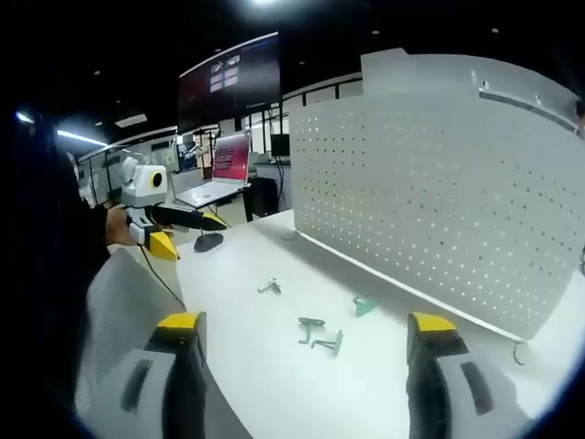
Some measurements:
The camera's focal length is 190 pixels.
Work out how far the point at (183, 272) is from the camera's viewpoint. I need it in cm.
It's roughly 42.6 cm from the lens.
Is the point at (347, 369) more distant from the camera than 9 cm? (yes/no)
Yes
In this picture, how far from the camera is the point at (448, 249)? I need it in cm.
Roughly 25.9 cm.
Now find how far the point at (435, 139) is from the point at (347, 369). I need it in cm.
About 36.4 cm.
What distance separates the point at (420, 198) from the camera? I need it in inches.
I'd say 11.1 in.
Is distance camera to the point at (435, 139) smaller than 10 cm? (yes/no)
No
